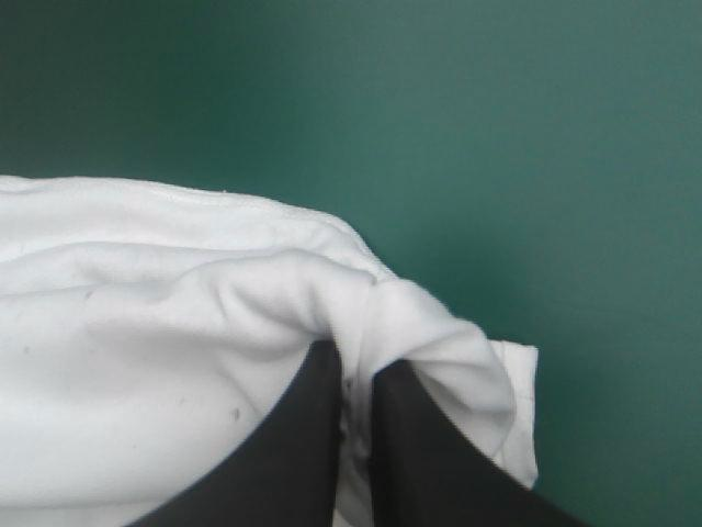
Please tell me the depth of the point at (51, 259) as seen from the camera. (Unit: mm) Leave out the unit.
182
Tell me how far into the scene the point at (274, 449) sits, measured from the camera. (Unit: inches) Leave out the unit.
3.0
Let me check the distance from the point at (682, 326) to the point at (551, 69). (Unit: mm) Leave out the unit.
90
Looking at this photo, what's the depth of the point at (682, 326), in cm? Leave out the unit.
16.4
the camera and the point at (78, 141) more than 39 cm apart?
no
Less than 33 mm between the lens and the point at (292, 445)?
no
